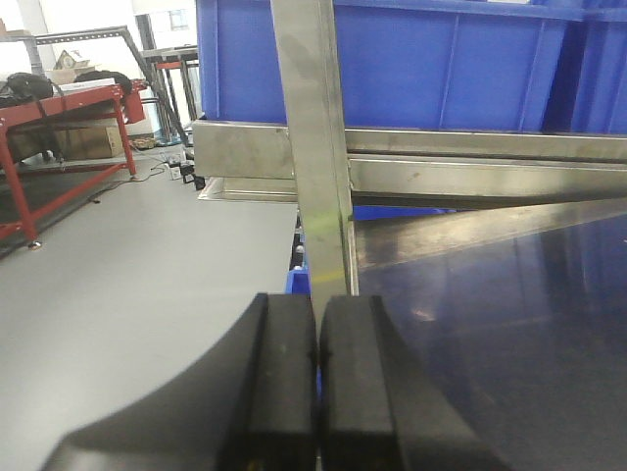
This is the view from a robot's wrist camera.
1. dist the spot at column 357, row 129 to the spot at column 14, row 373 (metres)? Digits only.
1.58
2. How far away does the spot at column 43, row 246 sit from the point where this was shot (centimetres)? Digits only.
267
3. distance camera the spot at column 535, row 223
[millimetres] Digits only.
524
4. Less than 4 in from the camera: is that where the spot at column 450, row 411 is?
yes
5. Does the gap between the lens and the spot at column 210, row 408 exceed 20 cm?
no
